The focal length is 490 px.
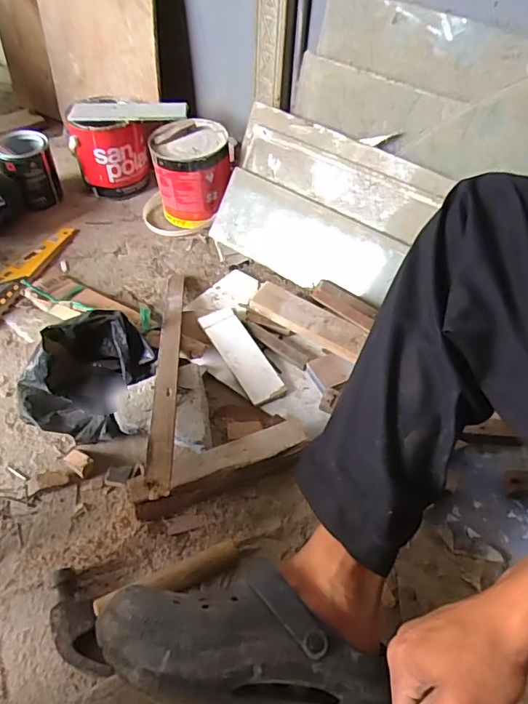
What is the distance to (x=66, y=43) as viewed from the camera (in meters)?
1.06

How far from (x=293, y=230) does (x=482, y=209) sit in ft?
1.54

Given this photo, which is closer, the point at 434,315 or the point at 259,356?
the point at 434,315

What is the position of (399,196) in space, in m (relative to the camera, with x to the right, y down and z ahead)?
(0.224, -0.256, 0.817)

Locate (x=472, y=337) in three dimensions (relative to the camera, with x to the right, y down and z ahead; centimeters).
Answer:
(19.0, -1.4, 45.1)

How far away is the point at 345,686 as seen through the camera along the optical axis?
419 mm

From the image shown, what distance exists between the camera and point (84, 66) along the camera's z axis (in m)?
1.07

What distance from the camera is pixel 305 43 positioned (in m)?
0.87

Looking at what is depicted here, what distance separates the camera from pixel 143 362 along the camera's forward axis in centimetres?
75.0

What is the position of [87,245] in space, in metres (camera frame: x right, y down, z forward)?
(-0.346, -0.209, 0.971)

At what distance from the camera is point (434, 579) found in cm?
60.4

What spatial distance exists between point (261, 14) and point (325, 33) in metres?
0.11

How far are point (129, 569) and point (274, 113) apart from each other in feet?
2.53

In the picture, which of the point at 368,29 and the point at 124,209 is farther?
the point at 124,209

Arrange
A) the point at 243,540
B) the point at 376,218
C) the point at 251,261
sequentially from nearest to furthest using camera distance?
1. the point at 243,540
2. the point at 376,218
3. the point at 251,261

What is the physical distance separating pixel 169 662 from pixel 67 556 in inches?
10.88

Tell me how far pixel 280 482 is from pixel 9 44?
1282 mm

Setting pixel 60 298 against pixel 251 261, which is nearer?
pixel 60 298

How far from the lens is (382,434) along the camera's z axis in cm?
46.6

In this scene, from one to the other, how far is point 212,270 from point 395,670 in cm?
73.5

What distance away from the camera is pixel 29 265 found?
0.92m

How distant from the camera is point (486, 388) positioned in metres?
0.46

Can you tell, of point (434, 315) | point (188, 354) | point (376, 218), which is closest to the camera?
point (434, 315)
